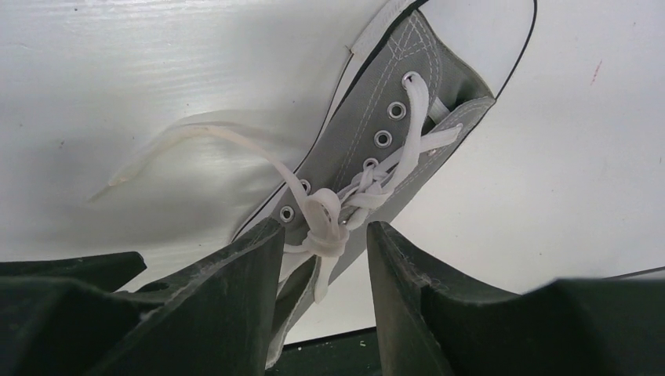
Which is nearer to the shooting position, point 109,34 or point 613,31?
point 109,34

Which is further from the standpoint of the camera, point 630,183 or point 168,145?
point 630,183

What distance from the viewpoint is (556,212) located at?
29.3 centimetres

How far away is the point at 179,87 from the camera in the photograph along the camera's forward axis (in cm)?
18.5

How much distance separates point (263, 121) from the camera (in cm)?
20.3

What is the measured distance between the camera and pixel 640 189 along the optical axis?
30.4 cm

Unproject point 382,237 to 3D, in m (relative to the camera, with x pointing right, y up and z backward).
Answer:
(0.019, -0.018, -0.120)

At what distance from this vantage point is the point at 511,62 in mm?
221

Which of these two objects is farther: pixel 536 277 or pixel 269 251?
pixel 536 277

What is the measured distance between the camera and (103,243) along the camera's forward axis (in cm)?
21.4

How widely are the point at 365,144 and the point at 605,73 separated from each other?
0.198 meters

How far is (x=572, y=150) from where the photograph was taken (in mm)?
266

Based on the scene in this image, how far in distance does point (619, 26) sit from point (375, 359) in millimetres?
331

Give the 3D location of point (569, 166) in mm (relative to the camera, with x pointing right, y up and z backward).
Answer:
(196, 17, -273)

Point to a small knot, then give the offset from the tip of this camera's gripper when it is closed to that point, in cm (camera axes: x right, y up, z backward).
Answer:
(325, 229), offset (0.1, -0.2, -1.3)

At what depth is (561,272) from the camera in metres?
0.333

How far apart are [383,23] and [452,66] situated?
0.042 meters

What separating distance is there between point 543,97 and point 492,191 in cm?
7.7
